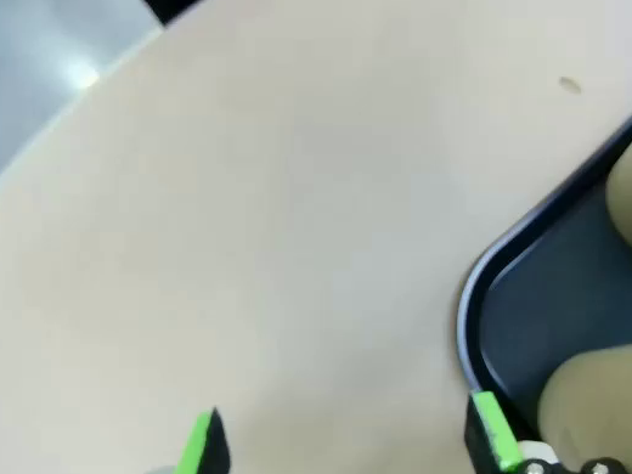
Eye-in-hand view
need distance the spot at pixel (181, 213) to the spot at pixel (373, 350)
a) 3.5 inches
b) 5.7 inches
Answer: b
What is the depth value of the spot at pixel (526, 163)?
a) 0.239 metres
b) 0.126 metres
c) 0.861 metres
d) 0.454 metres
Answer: a
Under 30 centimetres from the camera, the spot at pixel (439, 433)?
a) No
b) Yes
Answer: b
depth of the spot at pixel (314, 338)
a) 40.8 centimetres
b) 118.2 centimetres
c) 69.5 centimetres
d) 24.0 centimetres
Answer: d
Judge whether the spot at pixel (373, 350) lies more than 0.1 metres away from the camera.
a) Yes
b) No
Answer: a
